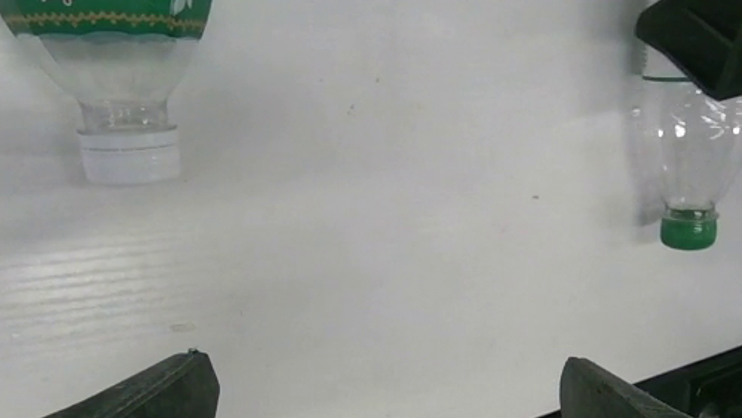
Prompt: Relative to my gripper, is the bottle at <692, 131> on the left or the right?
Response: Right

Prompt: Forward gap along the gripper's axis between gripper tips and the bottle at <692, 131> in inches?
Response: 10.1 inches

